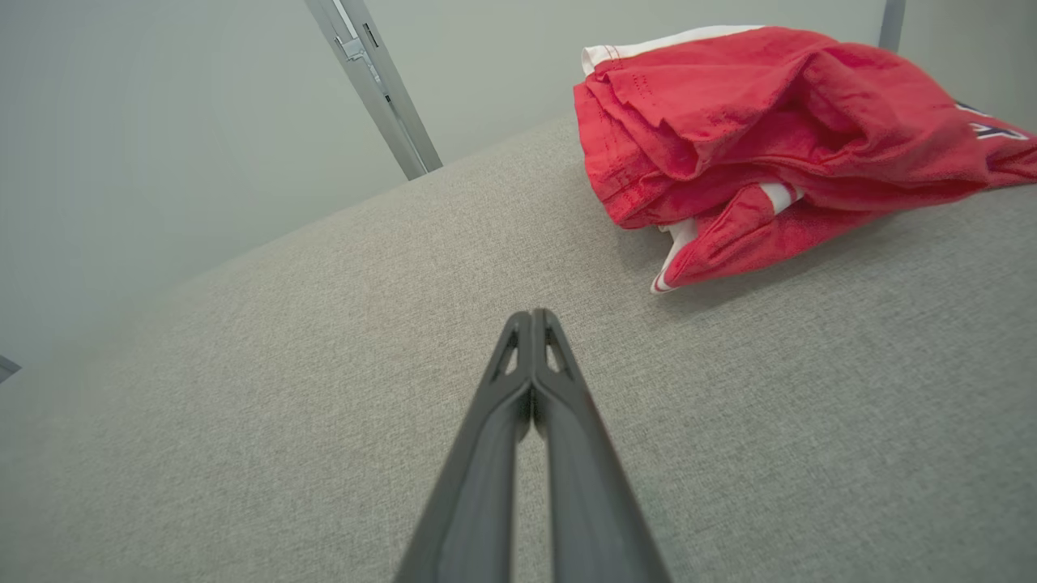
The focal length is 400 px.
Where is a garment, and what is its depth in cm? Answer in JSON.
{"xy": [768, 132], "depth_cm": 16.3}
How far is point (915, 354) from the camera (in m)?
0.149
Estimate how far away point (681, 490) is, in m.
0.146
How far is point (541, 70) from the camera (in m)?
0.673
